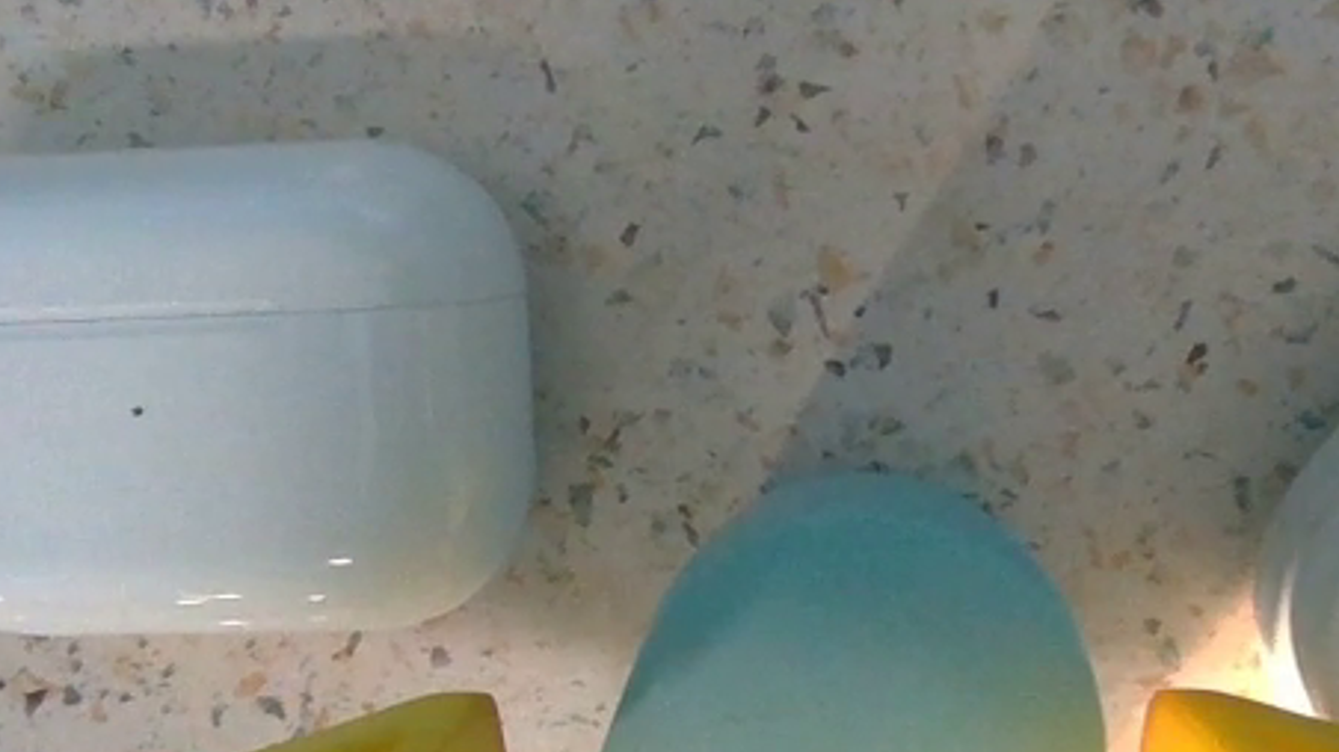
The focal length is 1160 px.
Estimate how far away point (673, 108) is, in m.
0.113
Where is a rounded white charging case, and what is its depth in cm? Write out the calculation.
Location: (202, 386)
Opposite edges: (187, 153), (199, 630)
Span in the image = √((199 - 187)² + (630 - 153)²) = 477 px
Physical span ≈ 4.2 cm
Distance from the camera = focal length · physical span / span in the image = 1160 · 4.2 / 477 = 10.2 cm
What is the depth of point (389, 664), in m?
0.120
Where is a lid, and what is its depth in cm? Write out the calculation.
Location: (262, 229)
Opposite edges: (182, 151), (188, 314)
Span in the image = √((188 - 182)² + (314 - 151)²) = 163 px
Physical span ≈ 1.5 cm
Distance from the camera = focal length · physical span / span in the image = 1160 · 1.5 / 163 = 10.7 cm
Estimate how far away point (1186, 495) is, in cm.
11.4
